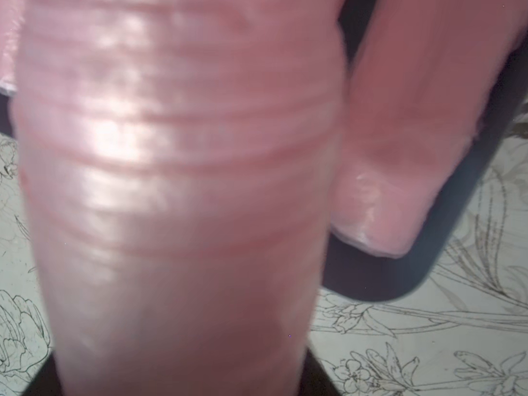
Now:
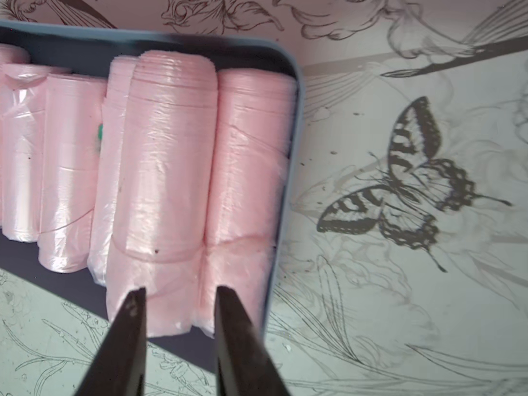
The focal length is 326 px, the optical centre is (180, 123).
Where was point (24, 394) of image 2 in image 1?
[38, 298]
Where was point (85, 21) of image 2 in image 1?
out of view
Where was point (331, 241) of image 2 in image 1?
[513, 150]
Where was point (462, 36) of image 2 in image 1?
out of view
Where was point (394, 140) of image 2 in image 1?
out of view
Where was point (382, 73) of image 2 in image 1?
out of view
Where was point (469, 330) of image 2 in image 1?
out of view
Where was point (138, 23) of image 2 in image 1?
out of view
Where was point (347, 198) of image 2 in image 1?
out of view
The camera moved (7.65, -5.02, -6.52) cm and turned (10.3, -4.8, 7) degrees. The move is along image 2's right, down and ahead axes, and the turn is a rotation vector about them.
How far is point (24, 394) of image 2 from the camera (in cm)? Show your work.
In image 1: (38, 298)
Lens distortion: small, but non-square pixels can throw off triangulation
Depth by eye ≈ 32.6 cm
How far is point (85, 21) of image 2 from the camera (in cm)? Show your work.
In image 1: out of view, so can't triangulate
Depth by eye ≈ 26.3 cm
